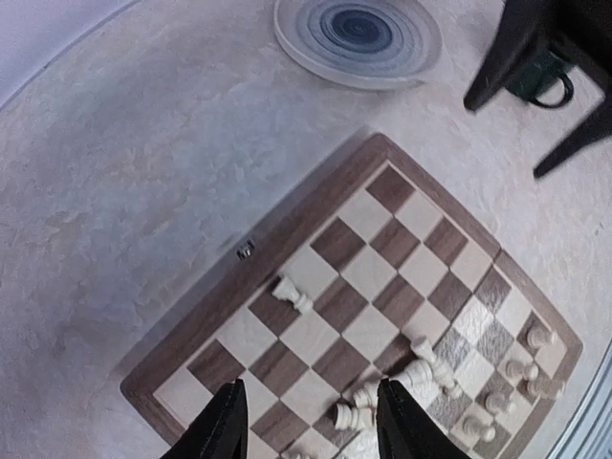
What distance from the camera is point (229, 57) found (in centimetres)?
30.9

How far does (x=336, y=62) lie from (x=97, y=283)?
0.298 m

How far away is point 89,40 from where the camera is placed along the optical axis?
0.308m

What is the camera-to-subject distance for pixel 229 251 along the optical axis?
25.8 centimetres

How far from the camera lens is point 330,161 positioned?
0.286 metres

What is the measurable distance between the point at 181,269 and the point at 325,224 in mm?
117

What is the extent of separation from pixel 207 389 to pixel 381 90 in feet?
0.997

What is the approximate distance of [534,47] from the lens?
10.5cm

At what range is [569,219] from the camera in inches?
11.65

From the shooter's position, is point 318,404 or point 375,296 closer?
point 318,404

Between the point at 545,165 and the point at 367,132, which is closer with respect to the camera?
the point at 545,165

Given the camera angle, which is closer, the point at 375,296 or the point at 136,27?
the point at 375,296

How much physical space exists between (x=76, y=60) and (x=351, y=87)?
321 mm

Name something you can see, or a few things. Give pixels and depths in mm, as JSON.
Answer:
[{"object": "round grey-ringed plate", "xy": [297, 43], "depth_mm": 306}]

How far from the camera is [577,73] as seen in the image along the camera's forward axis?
0.373m

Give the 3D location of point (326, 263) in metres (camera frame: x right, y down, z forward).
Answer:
(0.014, 0.024, 0.237)

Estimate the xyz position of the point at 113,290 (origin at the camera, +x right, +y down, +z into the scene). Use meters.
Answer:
(-0.158, 0.049, 0.241)

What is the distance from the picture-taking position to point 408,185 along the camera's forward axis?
258 mm
